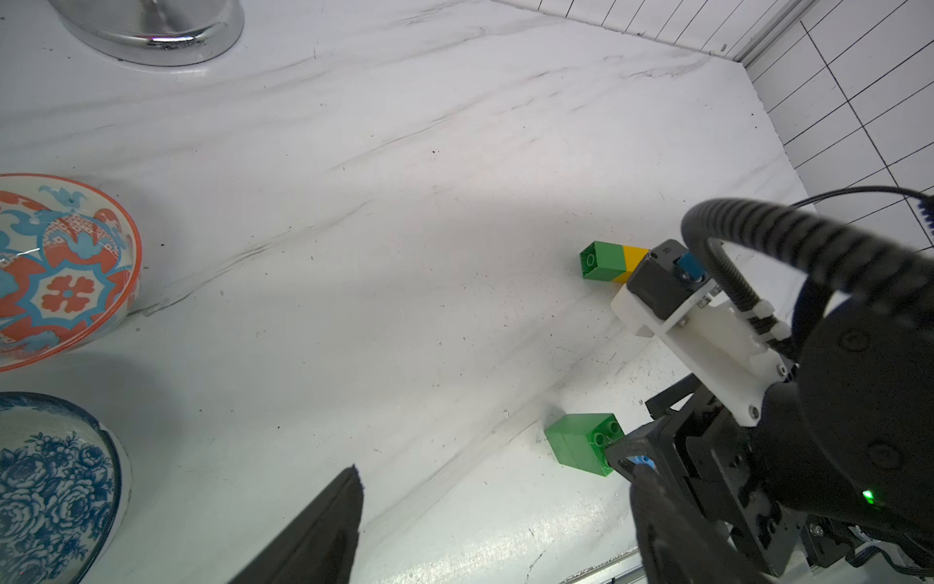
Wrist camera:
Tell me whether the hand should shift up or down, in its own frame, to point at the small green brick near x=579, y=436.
Down.
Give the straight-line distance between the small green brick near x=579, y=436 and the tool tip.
Approximately 19.6 cm.
